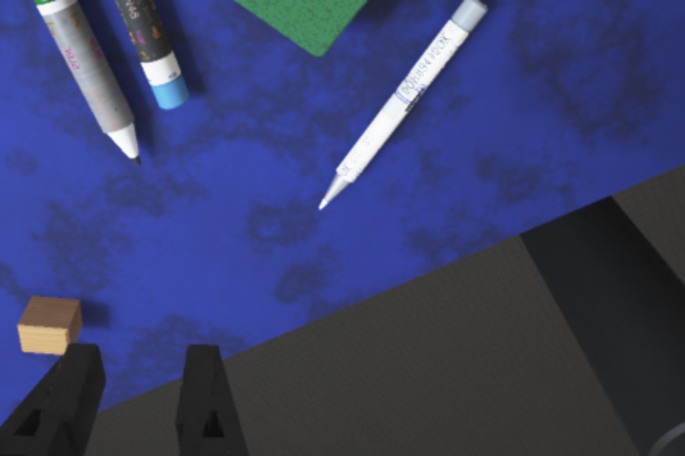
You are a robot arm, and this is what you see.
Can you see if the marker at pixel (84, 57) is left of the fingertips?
Yes.
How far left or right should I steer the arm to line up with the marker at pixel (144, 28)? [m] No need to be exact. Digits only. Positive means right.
-0.03
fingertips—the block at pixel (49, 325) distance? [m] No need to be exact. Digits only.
0.22
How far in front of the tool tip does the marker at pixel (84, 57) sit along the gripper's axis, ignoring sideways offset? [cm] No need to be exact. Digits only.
15
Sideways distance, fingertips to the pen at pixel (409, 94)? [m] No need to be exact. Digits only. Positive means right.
0.08
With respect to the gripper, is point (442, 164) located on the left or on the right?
right
